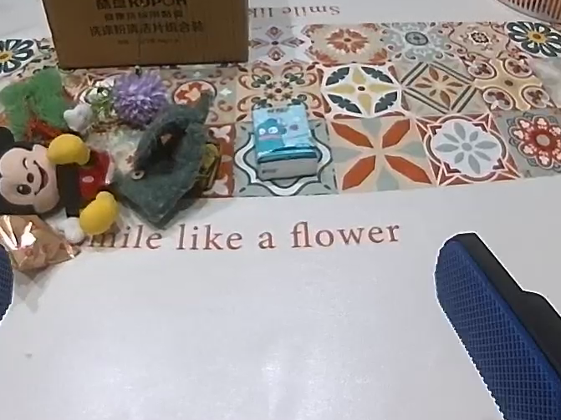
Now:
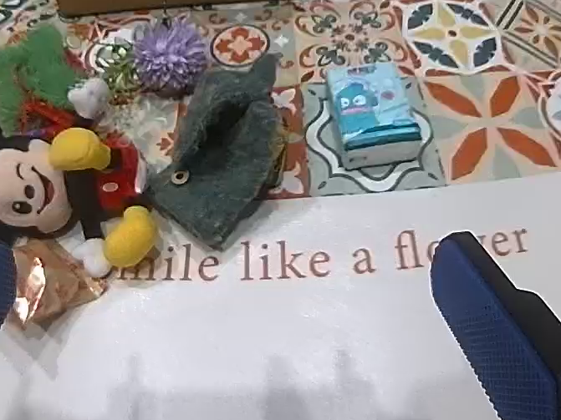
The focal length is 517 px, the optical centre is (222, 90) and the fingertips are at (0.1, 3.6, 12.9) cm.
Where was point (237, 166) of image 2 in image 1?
[179, 169]
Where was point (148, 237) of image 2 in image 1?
[112, 213]
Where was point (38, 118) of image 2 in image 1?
[39, 134]
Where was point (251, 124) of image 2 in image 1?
[188, 139]
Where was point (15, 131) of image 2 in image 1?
[22, 139]
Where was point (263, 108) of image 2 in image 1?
[197, 126]
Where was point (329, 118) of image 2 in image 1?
[253, 145]
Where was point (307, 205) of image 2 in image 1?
[229, 202]
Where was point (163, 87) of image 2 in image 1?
[133, 119]
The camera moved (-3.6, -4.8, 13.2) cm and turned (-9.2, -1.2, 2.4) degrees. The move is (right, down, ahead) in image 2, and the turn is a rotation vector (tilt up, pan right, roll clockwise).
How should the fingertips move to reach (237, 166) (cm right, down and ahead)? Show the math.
Same point in image 1: (179, 169)
Lens distortion: small
Without the rotation = (179, 169) rotated by (9.2, 1.2, -2.4) degrees = (192, 87)
Parallax in y = 87 - 166 = -79 px
Pixels from centre = 87 - 90 = -3 px
Depth = (focal length · move down - pixels from centre · move ahead) / parallax = (517 · (-4.8) - (-3) · 13.2) / (-79) = (-2481.6 - (-39.6)) / (-79) = -2442 / (-79) = 30.9 cm
Right of the camera = (x - centre x) · depth / focal length = (237 - 222) · 30.9 / 517 = 0.9 cm
Down from the camera = (y - centre y) · depth / focal length = (166 - 90) · 30.9 / 517 = 4.5 cm
From the fingertips = (right, down, depth) - fingertips = (0.9, 4.5, 30.9) - (0.1, 3.6, 12.9) = (0.8, 0.9, 18.0) cm
Between the fingers? no
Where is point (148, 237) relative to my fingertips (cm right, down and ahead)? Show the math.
Same point in image 1: (112, 213)
Lens distortion: small
Without the rotation = (112, 213) rotated by (9.2, 1.2, -2.4) degrees = (129, 132)
Parallax in y = 132 - 237 = -105 px
Pixels from centre = 132 - 90 = 42 px
Depth = (focal length · move down - pixels from centre · move ahead) / parallax = (517 · (-4.8) - 42 · 13.2) / (-105) = (-2481.6 - 554.4) / (-105) = -3036 / (-105) = 28.9 cm
Right of the camera ≈ -4.3 cm
Down from the camera ≈ 8.5 cm
From the fingertips = (right, down, depth) - fingertips = (-4.3, 8.5, 28.9) - (0.1, 3.6, 12.9) = (-4.4, 4.9, 16.0) cm
Between the fingers? no
